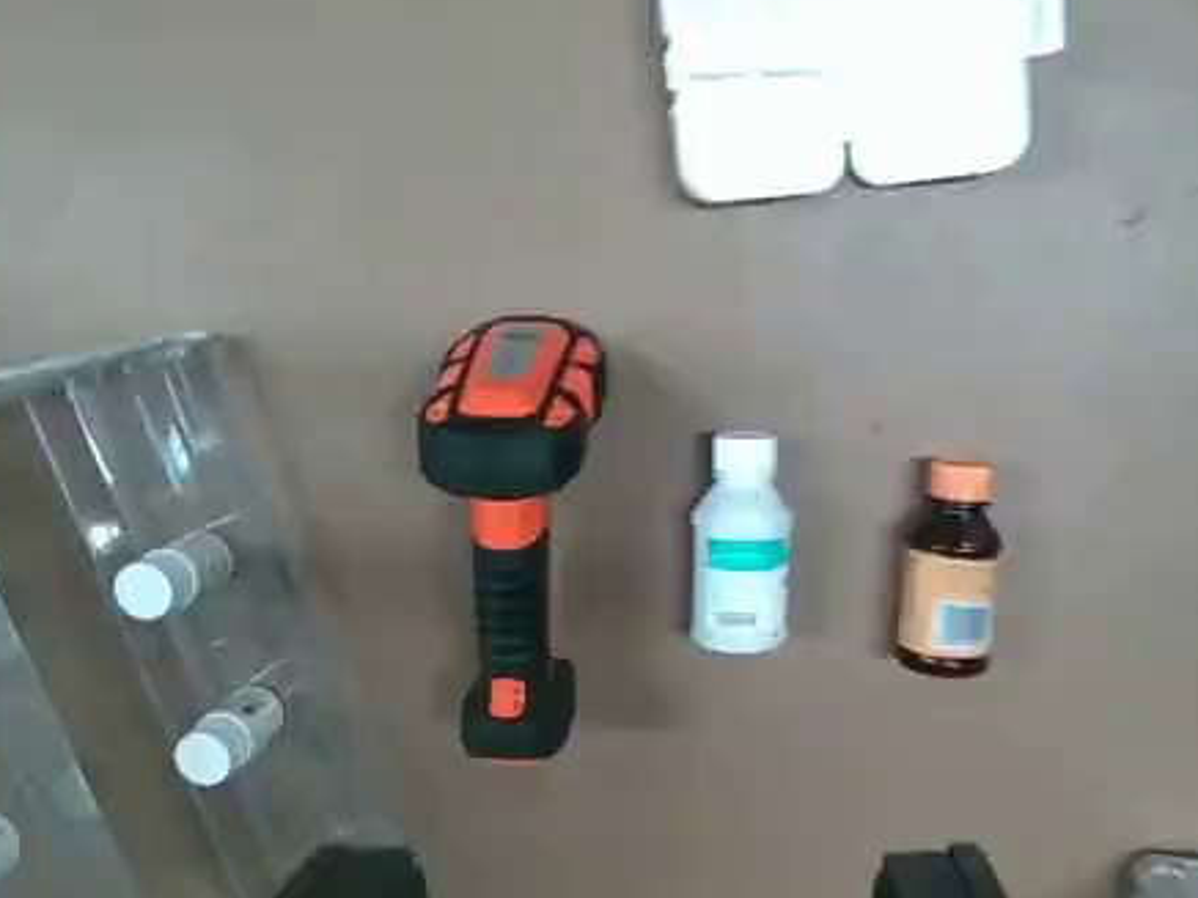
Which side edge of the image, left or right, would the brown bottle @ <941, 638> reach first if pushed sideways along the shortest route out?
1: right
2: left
1

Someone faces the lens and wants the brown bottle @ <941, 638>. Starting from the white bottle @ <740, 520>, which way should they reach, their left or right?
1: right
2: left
2

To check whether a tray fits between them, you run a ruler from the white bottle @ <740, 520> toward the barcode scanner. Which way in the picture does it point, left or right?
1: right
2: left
2

